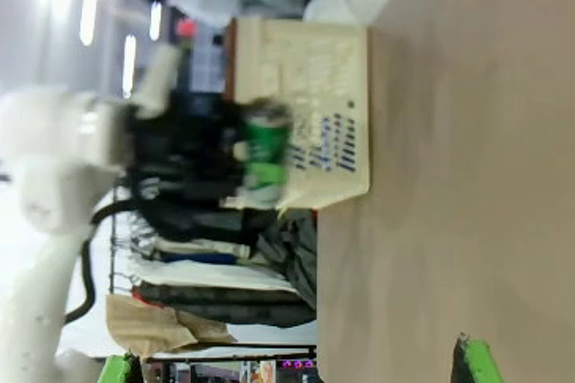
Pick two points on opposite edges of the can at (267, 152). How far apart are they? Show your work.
True span ≈ 4.7 cm
Opposite edges: (247, 152), (288, 153)
Span in pixels = √((288 − 247)² + (153 − 152)²) = 41 px
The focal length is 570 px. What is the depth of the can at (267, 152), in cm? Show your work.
Distance from the camera = focal length × true span / span in pixels = 570 × 4.7 / 41 = 65.3 cm
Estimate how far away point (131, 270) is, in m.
2.060
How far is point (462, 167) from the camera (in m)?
0.520
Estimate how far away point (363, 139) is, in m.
0.829
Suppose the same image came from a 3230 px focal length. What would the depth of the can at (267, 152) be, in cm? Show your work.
Distance from the camera = focal length × true span / span in pixels = 3230 × 4.7 / 41 = 370.3 cm
